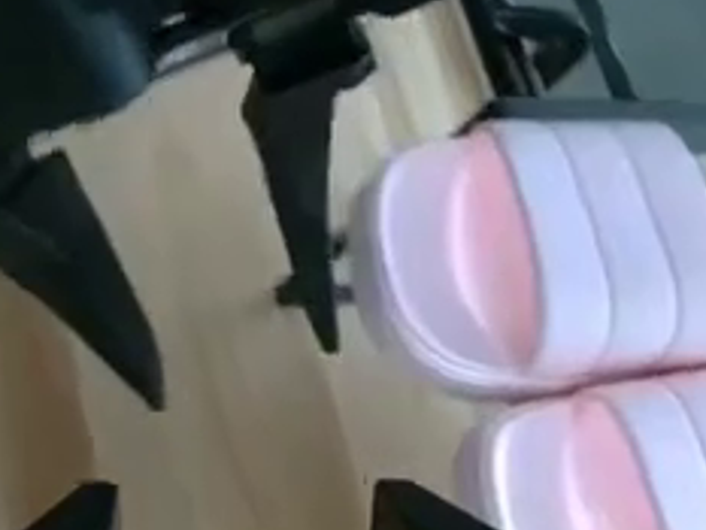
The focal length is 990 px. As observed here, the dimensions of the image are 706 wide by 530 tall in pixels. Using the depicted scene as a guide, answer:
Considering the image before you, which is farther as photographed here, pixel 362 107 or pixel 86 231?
pixel 362 107

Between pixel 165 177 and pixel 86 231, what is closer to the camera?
pixel 86 231

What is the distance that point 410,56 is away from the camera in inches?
25.86

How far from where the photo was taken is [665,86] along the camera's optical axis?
242.8 centimetres

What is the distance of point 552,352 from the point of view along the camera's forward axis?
331mm

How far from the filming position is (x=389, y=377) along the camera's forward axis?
1.757ft

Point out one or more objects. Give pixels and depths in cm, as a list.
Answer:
- slides (668,383): 34.0 cm

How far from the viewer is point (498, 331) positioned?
334mm

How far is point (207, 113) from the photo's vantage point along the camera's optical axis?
548 millimetres

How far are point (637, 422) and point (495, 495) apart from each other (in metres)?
0.051

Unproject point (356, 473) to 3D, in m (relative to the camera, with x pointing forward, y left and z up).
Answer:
(0.498, -0.001, -0.106)

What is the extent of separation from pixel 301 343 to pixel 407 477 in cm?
8.8

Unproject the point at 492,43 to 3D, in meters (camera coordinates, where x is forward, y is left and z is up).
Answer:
(0.684, -0.087, 0.143)

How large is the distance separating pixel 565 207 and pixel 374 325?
7.9 cm

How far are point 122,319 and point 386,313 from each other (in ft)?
0.328

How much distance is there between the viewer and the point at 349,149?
0.593 metres

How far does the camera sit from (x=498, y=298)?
0.341 m

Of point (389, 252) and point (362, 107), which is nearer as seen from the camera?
point (389, 252)
